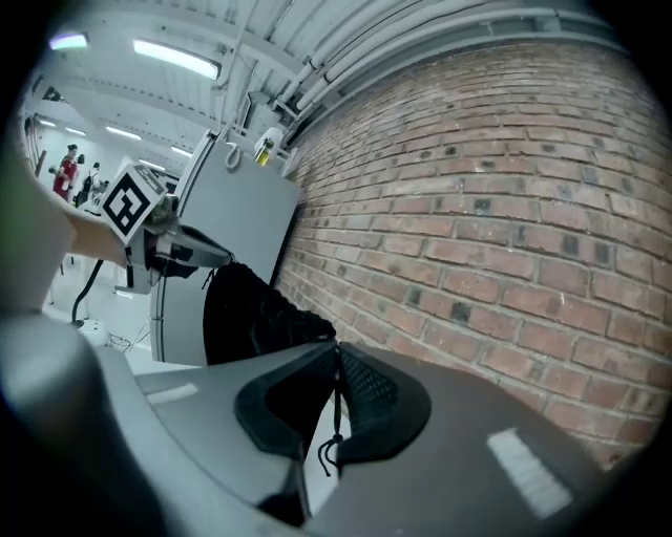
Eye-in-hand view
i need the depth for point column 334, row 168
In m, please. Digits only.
0.746
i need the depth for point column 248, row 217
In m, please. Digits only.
0.655
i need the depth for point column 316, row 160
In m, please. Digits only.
0.948
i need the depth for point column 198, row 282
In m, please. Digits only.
0.565
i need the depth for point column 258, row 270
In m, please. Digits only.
0.744
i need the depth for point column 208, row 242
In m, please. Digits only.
0.203
